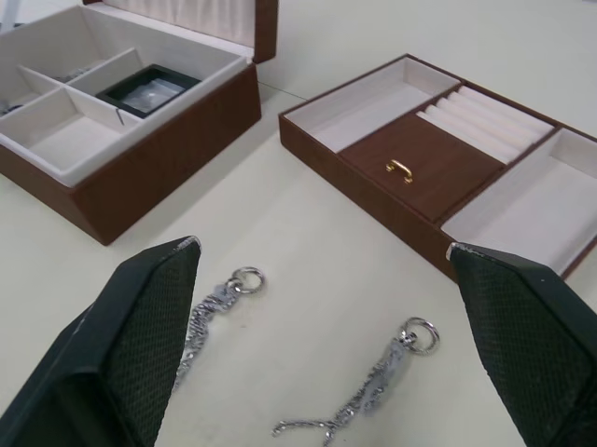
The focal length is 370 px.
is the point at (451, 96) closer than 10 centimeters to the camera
no

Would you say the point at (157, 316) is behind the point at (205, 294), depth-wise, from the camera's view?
no

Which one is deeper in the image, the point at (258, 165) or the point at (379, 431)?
point at (258, 165)

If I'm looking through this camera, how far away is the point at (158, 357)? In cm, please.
7.2

